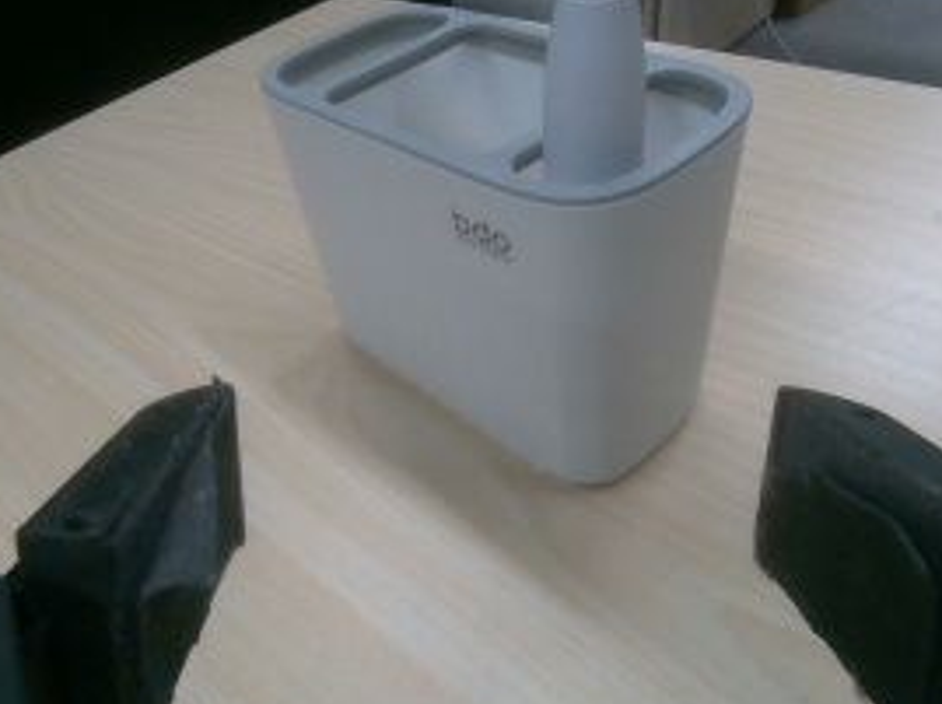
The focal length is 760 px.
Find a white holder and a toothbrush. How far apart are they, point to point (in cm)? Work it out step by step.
White holder: at (520, 285), depth ≈ 19.8 cm
Toothbrush: at (597, 61), depth ≈ 16.2 cm
Difference across the image ≈ 4.5 cm
Depth difference = 19.8 − 16.2 = 3.6 cm
Distance = √(difference across the image² + depth difference²) = √(4.5² + 3.6²) = 5.8 cm
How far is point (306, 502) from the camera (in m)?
0.264
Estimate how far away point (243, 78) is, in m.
0.546
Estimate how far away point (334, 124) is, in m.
0.218
